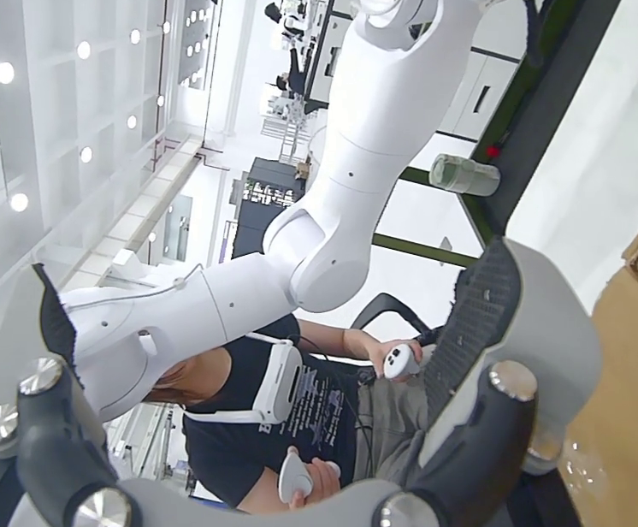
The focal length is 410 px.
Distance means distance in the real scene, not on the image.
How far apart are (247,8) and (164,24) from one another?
1.551 metres

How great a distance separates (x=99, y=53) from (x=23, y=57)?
4.438ft

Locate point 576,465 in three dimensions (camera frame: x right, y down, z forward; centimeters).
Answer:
(14.0, 11.0, 23.2)

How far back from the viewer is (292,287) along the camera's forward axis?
1.465ft

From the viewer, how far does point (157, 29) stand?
20.460 ft

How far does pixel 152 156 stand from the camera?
6.700 meters

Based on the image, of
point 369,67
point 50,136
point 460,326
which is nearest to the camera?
point 460,326

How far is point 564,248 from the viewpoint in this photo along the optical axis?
49.2 centimetres

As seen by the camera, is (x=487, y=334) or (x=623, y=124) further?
(x=623, y=124)

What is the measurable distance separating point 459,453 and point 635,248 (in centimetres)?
20.7

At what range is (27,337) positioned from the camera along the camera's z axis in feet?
0.282

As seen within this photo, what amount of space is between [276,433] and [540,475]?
2.641 ft

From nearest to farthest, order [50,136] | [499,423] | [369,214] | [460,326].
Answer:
[499,423], [460,326], [369,214], [50,136]

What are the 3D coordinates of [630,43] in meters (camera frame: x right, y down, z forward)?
(0.321, -0.225, 0.417)

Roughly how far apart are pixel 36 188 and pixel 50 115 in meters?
0.953

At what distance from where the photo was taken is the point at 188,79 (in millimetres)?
6615

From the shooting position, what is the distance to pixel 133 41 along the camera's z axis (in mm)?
5774

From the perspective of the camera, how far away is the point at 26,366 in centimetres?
8.1

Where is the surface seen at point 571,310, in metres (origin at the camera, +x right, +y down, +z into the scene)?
(0.051, 0.010, 0.086)

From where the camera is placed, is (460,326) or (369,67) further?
(369,67)

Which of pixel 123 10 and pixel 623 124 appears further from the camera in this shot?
pixel 123 10

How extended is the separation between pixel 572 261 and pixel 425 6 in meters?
0.322

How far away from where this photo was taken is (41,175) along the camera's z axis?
465.8 centimetres
